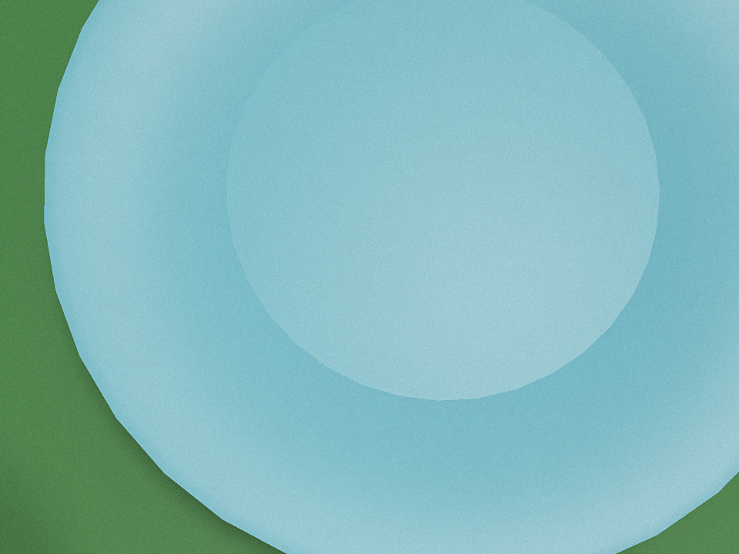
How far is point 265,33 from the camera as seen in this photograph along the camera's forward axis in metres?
0.23

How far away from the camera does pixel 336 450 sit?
208mm

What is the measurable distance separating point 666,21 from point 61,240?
6.02 inches

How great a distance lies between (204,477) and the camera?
7.96 inches

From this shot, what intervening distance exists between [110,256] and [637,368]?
0.12m

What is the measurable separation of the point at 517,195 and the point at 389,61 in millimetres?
46

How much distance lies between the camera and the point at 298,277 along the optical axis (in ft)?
0.73

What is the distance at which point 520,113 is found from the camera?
230 mm

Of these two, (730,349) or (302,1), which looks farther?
(302,1)

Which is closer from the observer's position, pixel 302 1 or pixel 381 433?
pixel 381 433

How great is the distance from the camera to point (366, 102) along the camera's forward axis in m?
0.23

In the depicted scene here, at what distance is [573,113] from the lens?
0.23 metres

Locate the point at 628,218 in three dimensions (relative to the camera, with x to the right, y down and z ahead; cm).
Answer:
(6.2, -1.4, 22.5)

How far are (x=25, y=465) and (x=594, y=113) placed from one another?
6.31 inches

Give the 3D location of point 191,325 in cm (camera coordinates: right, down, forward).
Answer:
(-4.1, 1.1, 21.4)

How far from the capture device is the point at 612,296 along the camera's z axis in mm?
221

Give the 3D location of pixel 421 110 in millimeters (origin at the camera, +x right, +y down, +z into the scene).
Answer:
(13, -41, 231)

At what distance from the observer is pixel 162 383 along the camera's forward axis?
208 millimetres

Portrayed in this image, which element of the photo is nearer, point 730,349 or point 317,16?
point 730,349

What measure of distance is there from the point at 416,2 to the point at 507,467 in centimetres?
11.7
